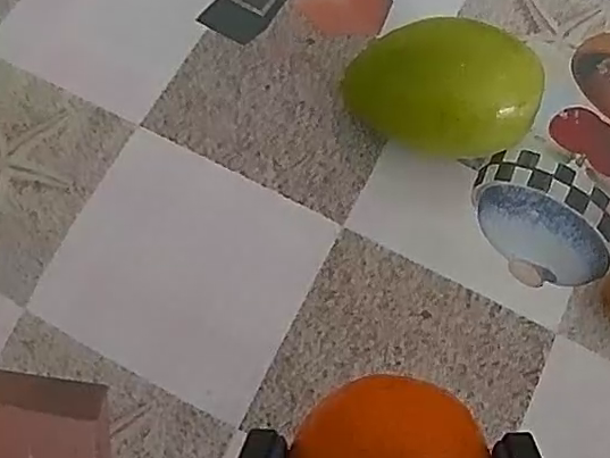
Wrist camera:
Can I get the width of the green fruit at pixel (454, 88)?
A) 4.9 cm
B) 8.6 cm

A

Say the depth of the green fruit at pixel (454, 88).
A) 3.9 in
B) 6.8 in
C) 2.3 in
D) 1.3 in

B

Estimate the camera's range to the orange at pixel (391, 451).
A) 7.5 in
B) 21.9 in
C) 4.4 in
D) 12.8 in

C

